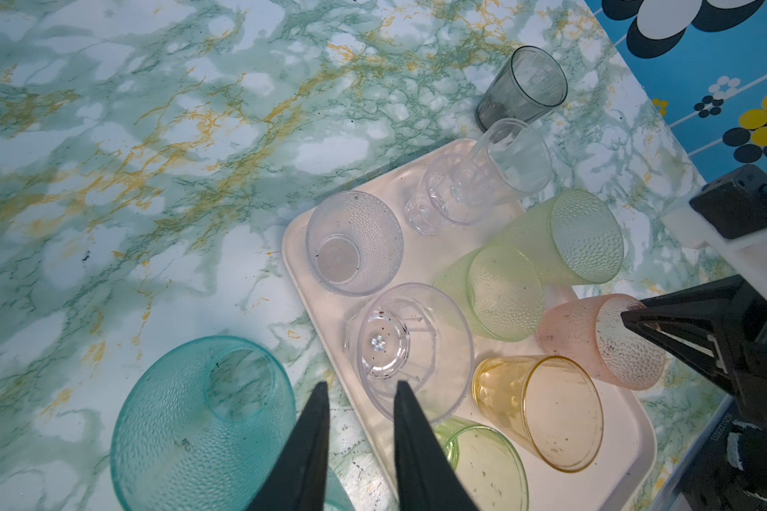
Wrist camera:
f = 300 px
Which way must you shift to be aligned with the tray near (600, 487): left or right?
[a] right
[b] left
a
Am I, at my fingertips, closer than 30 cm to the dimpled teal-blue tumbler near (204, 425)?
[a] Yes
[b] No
a
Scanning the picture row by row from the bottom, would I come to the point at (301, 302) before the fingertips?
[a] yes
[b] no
b
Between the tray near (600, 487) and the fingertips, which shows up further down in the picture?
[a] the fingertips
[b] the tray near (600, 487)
b
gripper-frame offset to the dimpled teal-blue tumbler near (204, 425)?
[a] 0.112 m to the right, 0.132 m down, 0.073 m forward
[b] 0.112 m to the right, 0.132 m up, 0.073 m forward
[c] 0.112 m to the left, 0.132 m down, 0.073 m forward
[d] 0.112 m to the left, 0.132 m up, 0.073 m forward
c
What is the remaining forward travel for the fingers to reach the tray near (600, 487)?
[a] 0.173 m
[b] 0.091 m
b
